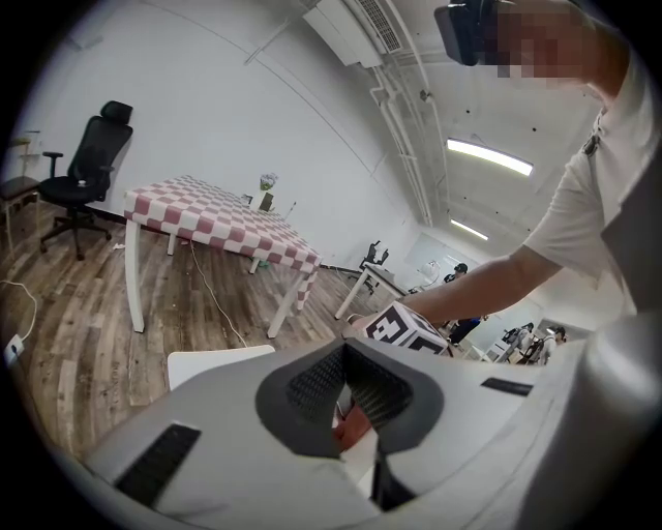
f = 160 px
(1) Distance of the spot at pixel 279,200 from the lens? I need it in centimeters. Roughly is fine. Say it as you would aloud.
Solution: one hundred eighty centimetres
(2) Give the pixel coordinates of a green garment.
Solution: not in this picture
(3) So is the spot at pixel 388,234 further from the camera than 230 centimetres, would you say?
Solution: yes
